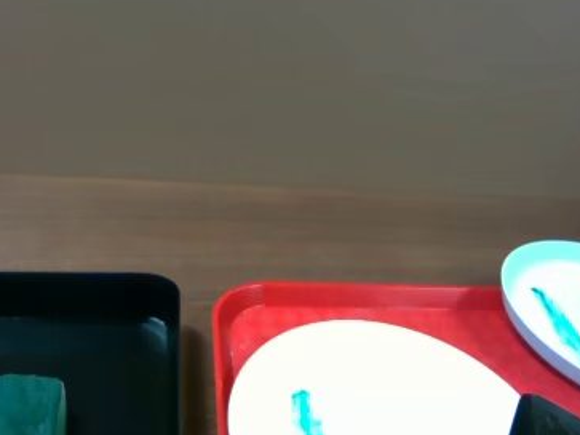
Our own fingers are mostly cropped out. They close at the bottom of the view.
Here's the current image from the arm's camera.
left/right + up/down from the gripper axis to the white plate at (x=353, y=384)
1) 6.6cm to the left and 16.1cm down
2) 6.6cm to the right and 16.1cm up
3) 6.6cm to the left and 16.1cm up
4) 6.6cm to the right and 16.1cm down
4) 6.6cm to the right and 16.1cm down
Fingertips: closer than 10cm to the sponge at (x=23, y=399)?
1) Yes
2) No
2) No
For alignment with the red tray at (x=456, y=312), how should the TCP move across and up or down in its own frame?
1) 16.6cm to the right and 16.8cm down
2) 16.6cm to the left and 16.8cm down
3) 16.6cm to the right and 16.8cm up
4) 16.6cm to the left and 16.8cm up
1) 16.6cm to the right and 16.8cm down
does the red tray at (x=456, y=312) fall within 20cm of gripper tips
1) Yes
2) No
2) No
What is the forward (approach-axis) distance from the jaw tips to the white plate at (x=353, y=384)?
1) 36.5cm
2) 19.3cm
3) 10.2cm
2) 19.3cm
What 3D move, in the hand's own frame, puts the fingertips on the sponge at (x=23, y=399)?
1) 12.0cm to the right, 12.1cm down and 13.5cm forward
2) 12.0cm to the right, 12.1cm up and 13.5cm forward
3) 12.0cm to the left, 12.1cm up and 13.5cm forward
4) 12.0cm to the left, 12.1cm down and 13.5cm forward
4) 12.0cm to the left, 12.1cm down and 13.5cm forward
